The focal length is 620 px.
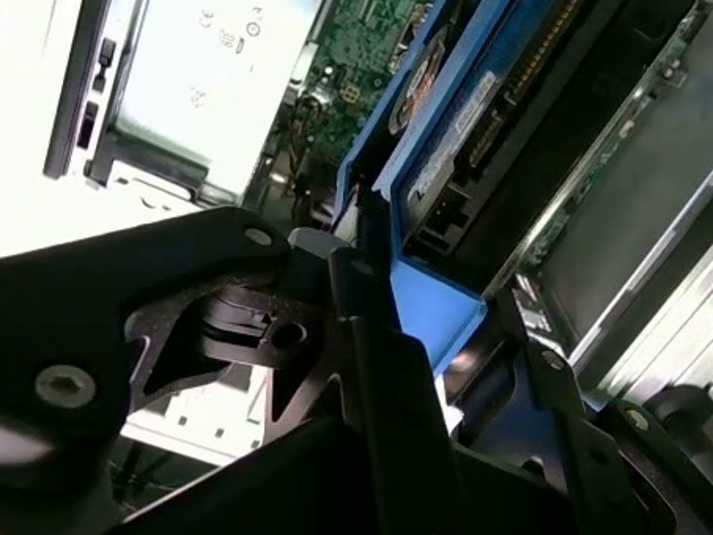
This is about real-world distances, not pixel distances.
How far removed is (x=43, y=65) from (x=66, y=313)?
28.7cm

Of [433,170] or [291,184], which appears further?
[291,184]

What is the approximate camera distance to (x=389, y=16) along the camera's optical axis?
446 mm

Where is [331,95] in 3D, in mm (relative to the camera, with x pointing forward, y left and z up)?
(471, 18, 128)

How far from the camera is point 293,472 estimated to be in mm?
74

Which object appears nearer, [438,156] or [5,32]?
[438,156]

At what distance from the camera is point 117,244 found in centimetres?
9.0

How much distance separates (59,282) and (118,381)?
0.69 inches

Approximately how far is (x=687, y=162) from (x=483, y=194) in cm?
31.5

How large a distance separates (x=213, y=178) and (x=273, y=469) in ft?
0.982

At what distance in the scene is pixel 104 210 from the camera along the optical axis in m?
0.361

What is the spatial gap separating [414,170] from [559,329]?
1.058ft

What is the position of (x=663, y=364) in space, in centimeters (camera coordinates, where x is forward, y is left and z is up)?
(60.8, -31.0, -9.8)

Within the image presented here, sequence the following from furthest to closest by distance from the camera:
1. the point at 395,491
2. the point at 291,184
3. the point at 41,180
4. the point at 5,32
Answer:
the point at 291,184
the point at 41,180
the point at 5,32
the point at 395,491

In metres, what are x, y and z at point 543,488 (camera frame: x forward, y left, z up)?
(0.088, -0.027, -0.032)

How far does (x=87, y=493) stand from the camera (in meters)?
0.068

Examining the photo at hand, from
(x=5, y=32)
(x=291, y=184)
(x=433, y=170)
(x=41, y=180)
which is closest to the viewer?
(x=433, y=170)

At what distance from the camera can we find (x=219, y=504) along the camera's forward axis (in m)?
0.067

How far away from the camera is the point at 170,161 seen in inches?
13.72

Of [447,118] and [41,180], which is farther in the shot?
[41,180]

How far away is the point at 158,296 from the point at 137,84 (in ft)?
0.907

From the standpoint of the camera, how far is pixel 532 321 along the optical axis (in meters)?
0.432

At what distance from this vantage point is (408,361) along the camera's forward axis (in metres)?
0.092
